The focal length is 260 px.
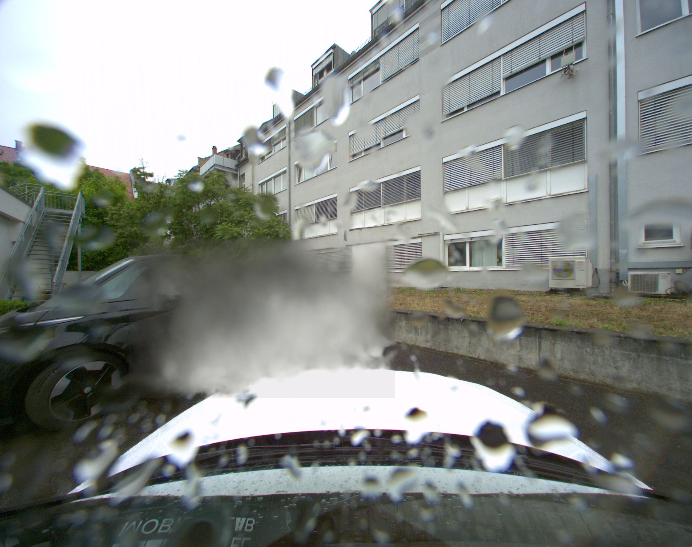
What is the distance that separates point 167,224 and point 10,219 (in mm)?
4968

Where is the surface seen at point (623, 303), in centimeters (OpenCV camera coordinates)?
(597, 68, 567)

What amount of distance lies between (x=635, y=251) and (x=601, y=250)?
2.12 feet

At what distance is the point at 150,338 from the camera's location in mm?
3169

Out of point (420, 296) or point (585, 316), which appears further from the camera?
point (420, 296)

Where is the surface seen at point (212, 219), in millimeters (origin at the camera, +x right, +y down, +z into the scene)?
(-7633, -2854, 14248)

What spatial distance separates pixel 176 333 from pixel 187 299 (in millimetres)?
448

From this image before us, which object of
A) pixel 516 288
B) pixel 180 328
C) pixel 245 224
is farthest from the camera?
pixel 245 224

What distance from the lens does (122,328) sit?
290 centimetres

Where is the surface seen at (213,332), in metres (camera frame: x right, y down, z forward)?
(-1.95, 0.84, 3.67)

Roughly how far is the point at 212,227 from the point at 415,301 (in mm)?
12429

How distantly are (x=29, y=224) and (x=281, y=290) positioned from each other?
1301cm

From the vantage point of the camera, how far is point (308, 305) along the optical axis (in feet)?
16.1

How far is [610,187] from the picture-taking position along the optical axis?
7.02 metres

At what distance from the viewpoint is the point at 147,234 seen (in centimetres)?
1341

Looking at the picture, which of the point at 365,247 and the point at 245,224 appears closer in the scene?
the point at 365,247

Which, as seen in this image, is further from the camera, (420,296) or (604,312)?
(420,296)

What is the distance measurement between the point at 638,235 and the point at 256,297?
9.63 m

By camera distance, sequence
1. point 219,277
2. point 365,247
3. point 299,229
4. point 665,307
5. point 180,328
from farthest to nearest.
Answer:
point 299,229
point 365,247
point 665,307
point 219,277
point 180,328

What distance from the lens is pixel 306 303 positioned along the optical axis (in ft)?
15.7

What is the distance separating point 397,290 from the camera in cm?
987

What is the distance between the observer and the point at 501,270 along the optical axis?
29.5 ft

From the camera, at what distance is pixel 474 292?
845 centimetres
